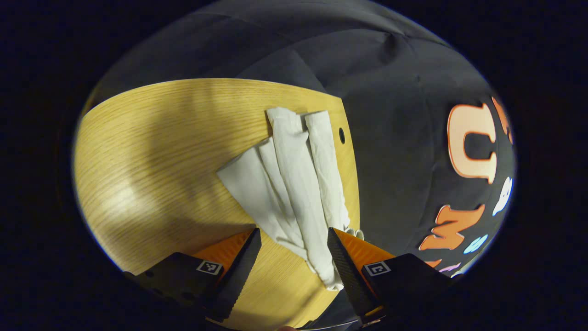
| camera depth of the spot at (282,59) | 34 centimeters |
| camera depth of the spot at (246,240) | 11 centimeters |
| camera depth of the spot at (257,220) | 13 centimeters |
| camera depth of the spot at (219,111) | 11 centimeters |
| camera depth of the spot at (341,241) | 11 centimeters |
